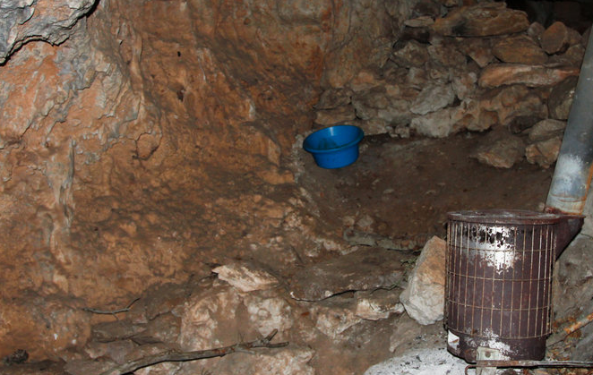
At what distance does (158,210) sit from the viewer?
5.57 meters

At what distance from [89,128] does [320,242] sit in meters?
2.39

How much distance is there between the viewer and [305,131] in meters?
7.10

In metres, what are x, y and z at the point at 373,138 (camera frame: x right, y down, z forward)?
(0.99, -0.63, 7.44)

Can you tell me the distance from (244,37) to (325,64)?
114cm

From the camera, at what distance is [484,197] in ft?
20.2

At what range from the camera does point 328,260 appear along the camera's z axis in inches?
230

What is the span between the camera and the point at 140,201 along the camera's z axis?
5.53 m

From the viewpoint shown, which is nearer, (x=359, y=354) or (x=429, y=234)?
(x=359, y=354)

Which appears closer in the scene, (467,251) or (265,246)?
(467,251)

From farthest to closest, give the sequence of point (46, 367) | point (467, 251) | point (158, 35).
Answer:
point (158, 35)
point (46, 367)
point (467, 251)

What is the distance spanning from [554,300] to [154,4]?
4.48 metres

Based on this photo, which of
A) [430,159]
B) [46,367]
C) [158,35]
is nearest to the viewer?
[46,367]

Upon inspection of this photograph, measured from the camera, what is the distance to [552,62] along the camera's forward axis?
22.3ft

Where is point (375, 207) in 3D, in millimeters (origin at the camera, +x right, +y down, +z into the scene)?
(895, 221, 6549)

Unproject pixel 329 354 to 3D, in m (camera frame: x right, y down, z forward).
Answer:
(0.29, 1.43, 5.06)

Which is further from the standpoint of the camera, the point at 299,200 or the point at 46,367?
the point at 299,200

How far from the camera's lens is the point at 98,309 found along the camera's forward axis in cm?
514

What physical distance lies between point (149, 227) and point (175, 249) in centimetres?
30

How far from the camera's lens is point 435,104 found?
7.20m

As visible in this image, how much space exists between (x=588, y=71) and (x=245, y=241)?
3438mm

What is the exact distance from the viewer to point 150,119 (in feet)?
18.2

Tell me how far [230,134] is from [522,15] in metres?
3.94
